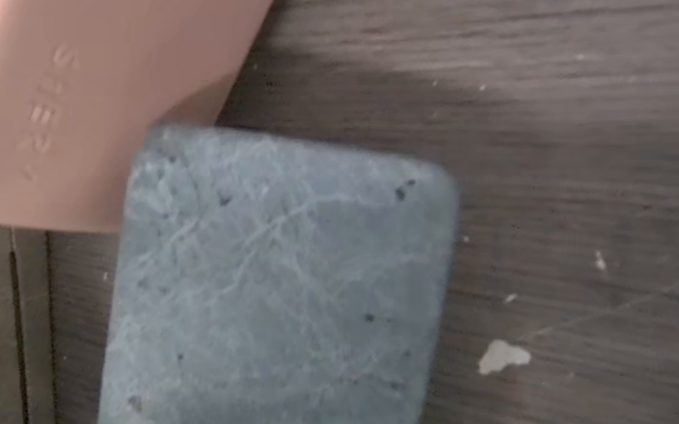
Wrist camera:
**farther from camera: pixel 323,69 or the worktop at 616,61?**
pixel 323,69

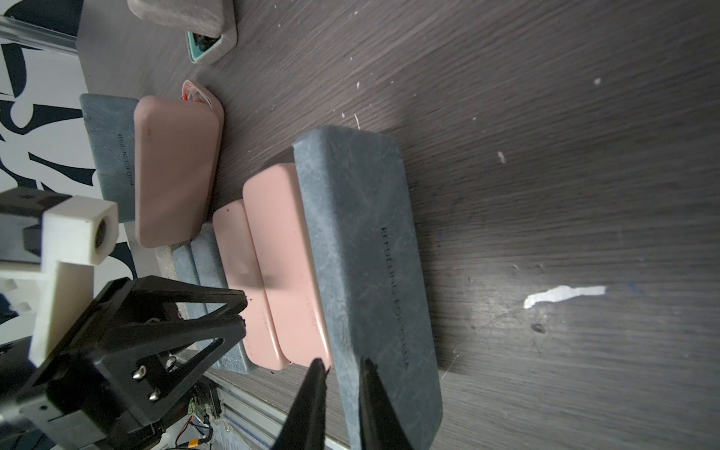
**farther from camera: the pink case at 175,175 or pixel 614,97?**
pink case at 175,175

